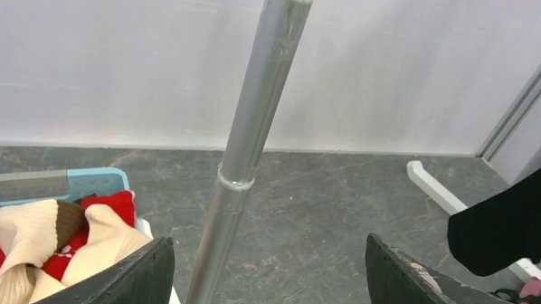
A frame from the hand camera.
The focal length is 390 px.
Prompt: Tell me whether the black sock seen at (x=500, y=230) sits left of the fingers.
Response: no

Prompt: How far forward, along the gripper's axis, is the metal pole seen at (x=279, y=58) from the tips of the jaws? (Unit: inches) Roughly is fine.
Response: About 4 in.

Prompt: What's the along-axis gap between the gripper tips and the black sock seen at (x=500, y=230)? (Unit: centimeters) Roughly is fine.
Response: About 16 cm.

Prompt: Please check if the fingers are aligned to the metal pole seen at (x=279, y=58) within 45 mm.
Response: yes

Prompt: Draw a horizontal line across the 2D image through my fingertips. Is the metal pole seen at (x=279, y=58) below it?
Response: No.

